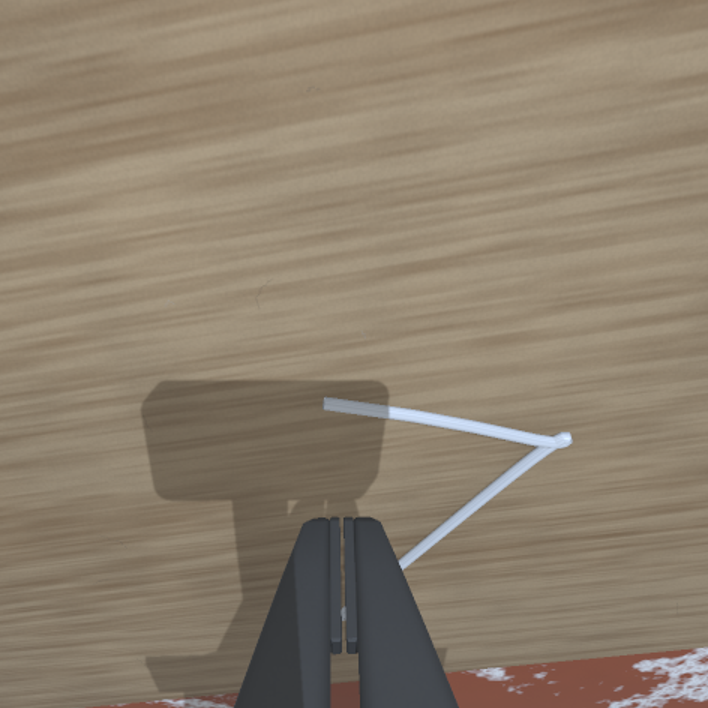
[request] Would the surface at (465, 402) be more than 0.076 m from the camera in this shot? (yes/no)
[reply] yes
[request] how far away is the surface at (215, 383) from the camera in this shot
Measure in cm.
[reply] approximately 15.3 cm
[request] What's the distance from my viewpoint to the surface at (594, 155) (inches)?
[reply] approximately 4.6 in
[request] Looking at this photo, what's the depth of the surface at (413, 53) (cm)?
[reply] approximately 10.3 cm
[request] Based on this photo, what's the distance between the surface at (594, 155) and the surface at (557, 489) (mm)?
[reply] approximately 109 mm
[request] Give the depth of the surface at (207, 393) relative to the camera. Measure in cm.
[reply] approximately 15.6 cm
